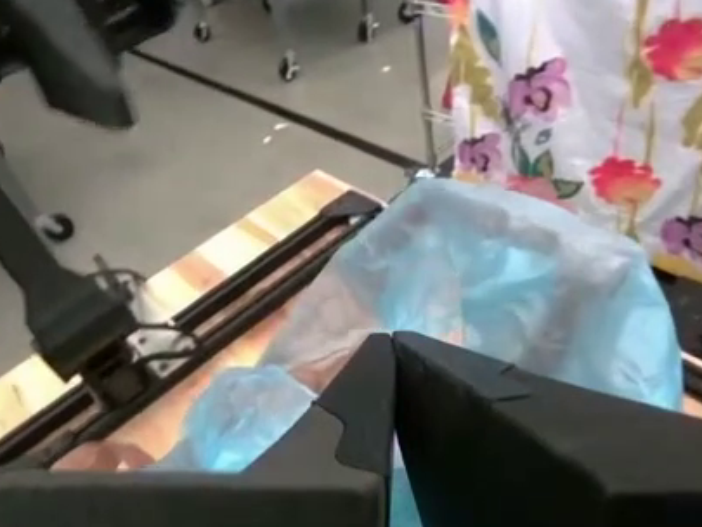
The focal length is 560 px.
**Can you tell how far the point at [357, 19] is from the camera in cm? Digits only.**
357

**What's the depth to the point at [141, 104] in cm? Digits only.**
323

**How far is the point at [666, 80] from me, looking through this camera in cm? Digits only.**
116

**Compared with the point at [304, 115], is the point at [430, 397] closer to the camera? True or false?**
True.

